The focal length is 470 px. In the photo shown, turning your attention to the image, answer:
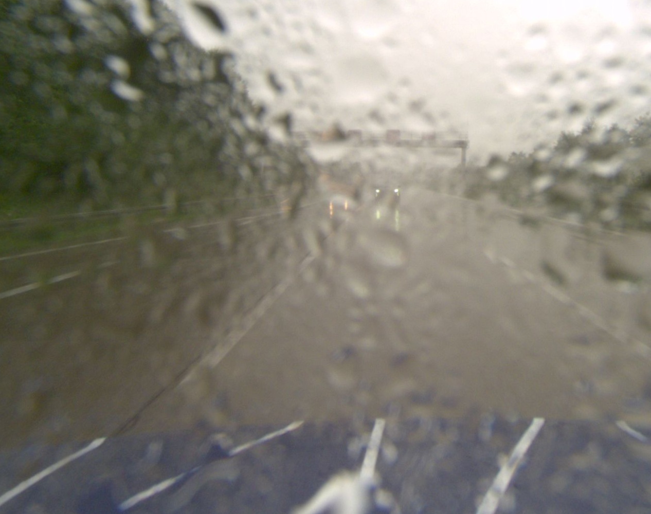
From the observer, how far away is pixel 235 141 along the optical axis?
173 ft

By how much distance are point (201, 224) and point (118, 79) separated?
39.1m

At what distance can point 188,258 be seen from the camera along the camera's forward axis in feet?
36.8

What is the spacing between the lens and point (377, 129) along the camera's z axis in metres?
48.6

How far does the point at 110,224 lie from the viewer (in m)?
18.6

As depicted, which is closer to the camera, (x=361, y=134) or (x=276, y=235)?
(x=276, y=235)

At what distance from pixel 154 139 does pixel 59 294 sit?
3039cm

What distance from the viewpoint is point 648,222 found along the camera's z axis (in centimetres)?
1174

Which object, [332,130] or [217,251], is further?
[332,130]

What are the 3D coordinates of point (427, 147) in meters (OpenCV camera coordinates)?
(11.71, -12.44, 50.94)

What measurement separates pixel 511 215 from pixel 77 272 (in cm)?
1629

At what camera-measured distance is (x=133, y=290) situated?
8.23 metres

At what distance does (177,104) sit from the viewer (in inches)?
2399

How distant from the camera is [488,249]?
10854 mm

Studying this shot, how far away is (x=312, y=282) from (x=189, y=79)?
6240cm

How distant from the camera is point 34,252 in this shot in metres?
13.9

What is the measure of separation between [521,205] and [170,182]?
947 inches

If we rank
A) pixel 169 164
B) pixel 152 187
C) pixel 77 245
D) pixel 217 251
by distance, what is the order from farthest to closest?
pixel 169 164, pixel 152 187, pixel 77 245, pixel 217 251

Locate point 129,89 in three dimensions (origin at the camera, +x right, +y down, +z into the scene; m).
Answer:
(-21.54, -18.93, 53.22)

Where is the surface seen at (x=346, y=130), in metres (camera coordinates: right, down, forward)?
(2.64, -14.23, 51.01)

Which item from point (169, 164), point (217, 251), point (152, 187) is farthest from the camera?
point (169, 164)

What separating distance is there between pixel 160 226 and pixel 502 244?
14259mm

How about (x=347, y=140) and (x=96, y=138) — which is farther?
(x=347, y=140)
